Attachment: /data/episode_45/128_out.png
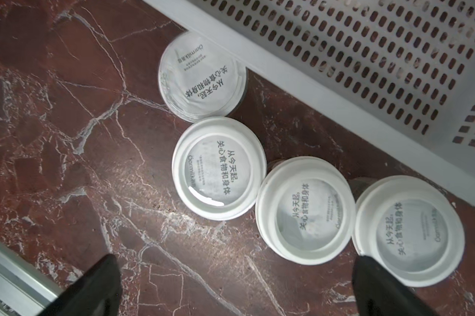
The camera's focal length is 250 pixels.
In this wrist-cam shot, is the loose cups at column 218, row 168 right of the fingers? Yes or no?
No.

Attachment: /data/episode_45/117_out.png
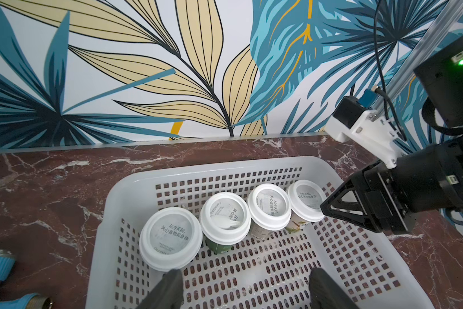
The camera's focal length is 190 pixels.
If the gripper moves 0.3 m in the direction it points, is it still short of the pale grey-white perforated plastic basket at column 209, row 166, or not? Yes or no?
No.

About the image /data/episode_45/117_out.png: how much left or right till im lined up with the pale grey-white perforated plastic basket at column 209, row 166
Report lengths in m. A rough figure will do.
Left 0.05 m.

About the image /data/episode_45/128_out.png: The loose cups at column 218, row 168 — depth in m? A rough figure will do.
Around 0.19 m.

